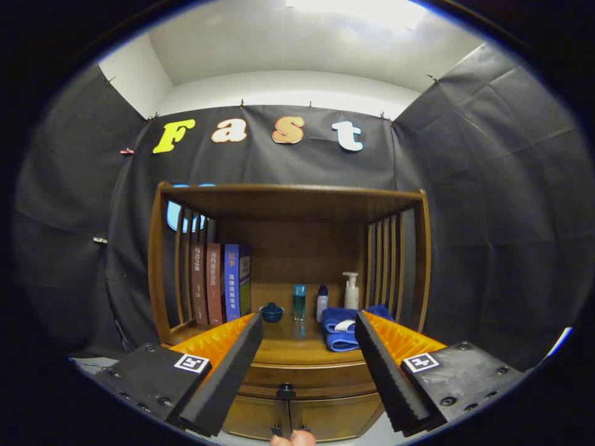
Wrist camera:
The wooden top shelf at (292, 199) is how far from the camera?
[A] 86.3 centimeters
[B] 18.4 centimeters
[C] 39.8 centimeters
C

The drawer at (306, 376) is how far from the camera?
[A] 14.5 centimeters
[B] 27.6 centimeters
B

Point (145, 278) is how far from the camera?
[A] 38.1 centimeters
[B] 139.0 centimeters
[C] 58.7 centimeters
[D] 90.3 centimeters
D

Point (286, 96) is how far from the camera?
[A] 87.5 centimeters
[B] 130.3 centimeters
B

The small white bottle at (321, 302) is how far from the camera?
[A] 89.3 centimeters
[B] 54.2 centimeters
B

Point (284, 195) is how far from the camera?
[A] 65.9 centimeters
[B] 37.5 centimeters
B

